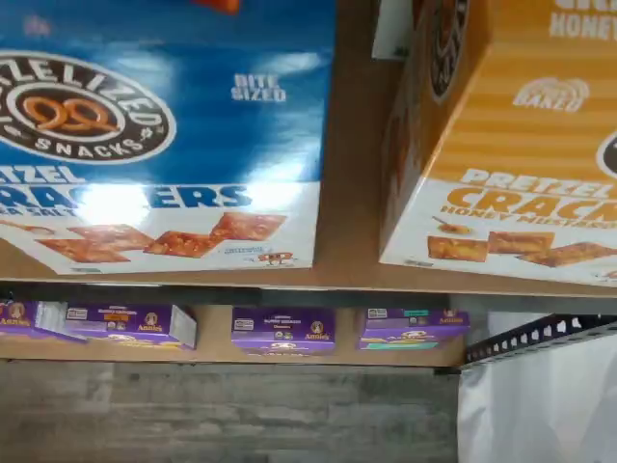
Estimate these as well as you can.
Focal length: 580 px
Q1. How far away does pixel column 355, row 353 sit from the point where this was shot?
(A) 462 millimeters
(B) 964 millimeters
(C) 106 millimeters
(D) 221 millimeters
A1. (B)

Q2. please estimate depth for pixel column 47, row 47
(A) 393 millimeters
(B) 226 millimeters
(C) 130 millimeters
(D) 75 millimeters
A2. (C)

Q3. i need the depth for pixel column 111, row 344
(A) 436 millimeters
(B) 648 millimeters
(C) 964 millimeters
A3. (C)

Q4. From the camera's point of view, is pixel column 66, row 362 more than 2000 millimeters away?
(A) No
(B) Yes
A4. (A)

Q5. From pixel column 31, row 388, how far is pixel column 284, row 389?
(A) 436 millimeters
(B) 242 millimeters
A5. (A)

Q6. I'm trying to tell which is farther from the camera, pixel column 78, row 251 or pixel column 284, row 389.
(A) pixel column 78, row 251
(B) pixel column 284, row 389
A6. (B)

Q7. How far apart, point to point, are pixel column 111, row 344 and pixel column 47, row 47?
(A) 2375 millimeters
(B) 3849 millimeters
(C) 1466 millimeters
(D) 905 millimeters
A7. (D)

